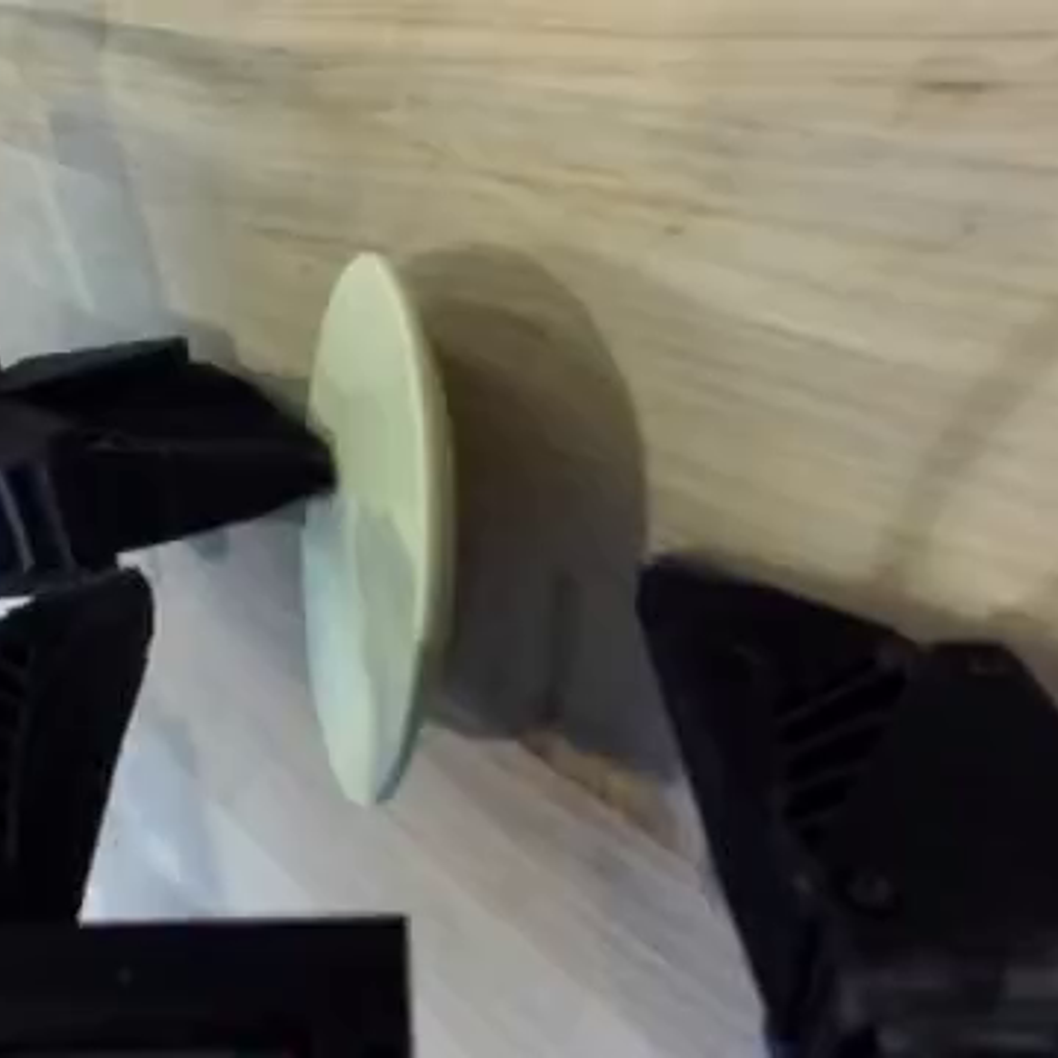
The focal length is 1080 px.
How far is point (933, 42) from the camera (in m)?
0.159
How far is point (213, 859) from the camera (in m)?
0.358
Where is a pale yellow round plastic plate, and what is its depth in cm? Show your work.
Location: (380, 527)
Edges: (377, 257), (377, 800)
Apparent size = 800 − 257 = 543 px
Physical size ≈ 10.3 cm
Depth = focal length × physical size / apparent size = 1080 × 10.3 / 543 = 20.5 cm
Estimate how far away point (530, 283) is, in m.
0.221
